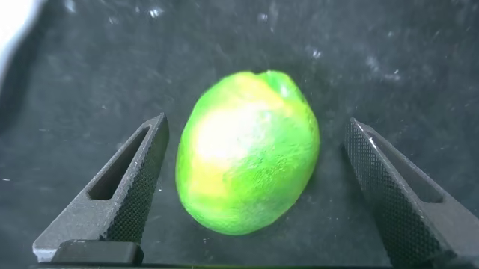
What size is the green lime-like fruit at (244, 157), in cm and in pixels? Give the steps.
Actual size ≈ 7.1 cm
Edges: (210, 229), (284, 74)
Apparent size = √((284 − 210)² + (229 − 74)²) = 172 px
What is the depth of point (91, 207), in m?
0.08
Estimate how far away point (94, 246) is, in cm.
6.5
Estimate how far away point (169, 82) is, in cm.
14.4
